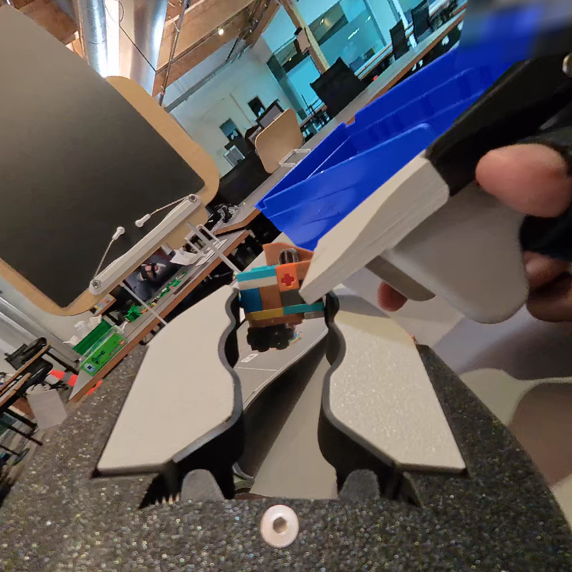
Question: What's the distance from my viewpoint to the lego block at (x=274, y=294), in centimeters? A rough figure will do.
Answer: Around 12 centimeters.

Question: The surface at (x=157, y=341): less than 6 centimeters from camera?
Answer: no

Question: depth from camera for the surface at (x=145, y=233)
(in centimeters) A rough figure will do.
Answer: Somewhere near 49 centimeters.

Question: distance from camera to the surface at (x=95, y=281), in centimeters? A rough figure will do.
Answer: 44 centimeters.

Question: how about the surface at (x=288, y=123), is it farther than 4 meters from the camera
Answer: no

